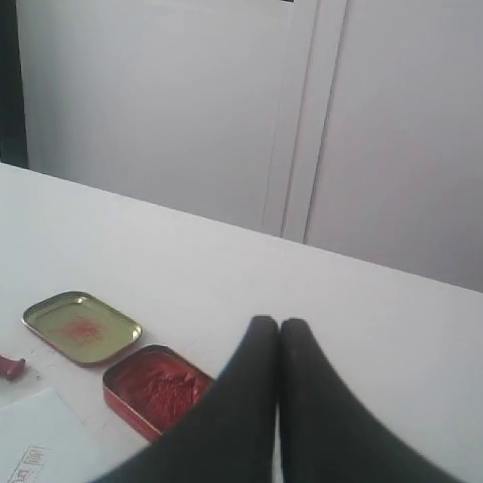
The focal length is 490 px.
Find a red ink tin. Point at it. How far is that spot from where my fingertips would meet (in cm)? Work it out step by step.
Where the fingertips would meet: pixel (277, 350), depth: about 12.0 cm
Red ink tin: pixel (156, 387), depth: about 49.7 cm
Ahead = object depth - fingertip depth = 49.7 - 12.0 = 37.7 cm
Right of the fingertips: about -12.2 cm
Down from the fingertips: about 13.7 cm
Total distance = sqrt(ahead^2 + right^2 + down^2) = sqrt(37.7^2 + (-12.2)^2 + 13.7^2) = 41.9 cm
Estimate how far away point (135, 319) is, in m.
0.609
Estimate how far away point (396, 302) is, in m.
0.708
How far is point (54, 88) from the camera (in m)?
1.178
